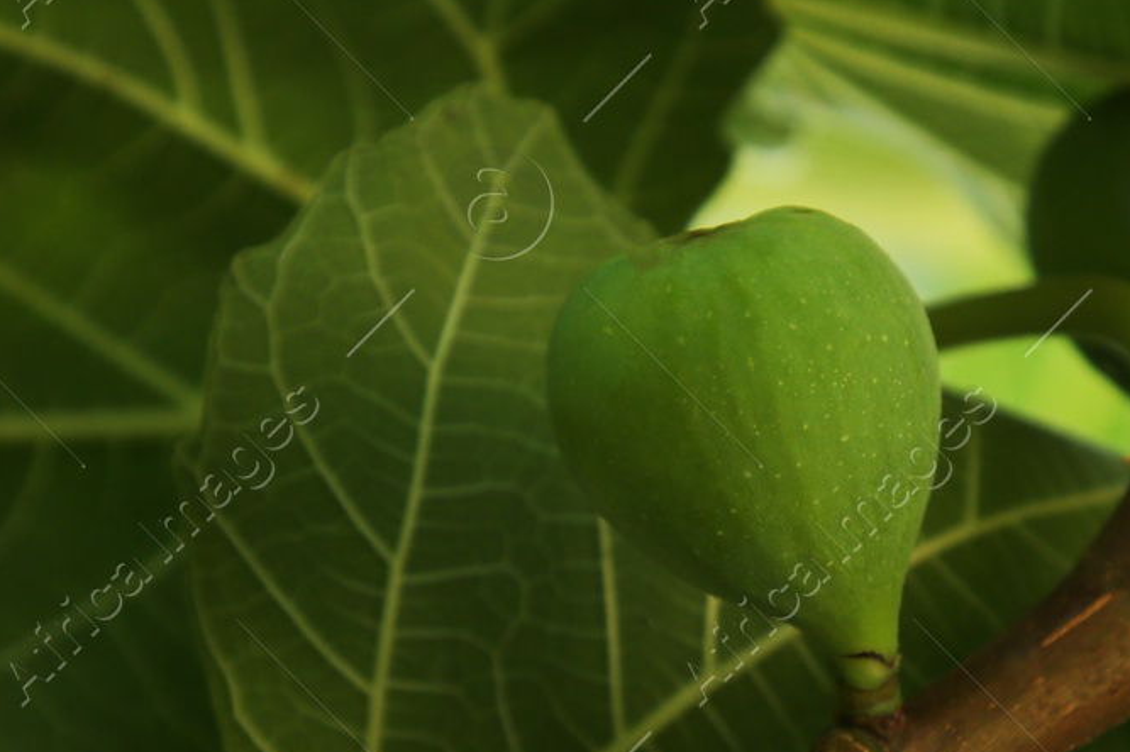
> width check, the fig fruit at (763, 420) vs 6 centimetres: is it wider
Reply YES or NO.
NO
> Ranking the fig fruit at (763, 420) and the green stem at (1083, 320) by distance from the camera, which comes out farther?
green stem
